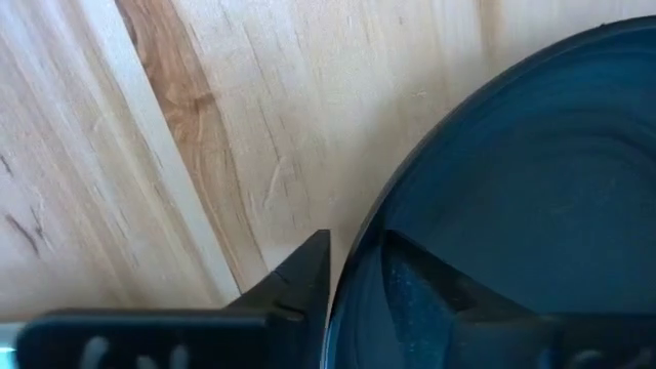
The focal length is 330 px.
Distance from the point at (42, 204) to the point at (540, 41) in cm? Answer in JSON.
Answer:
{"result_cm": 17.5}
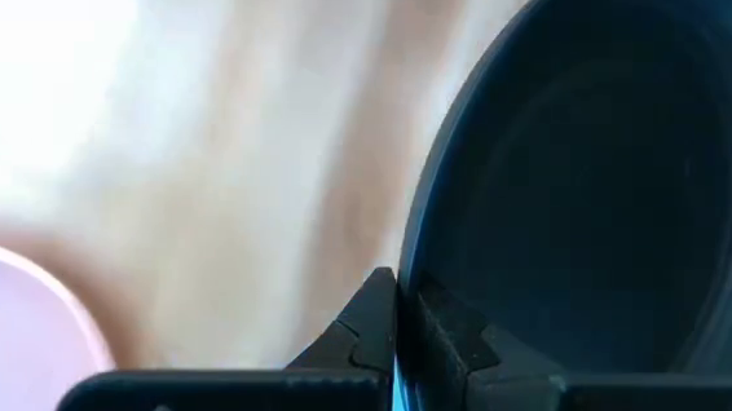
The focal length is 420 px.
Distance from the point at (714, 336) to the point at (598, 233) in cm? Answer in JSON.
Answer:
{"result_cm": 6.9}
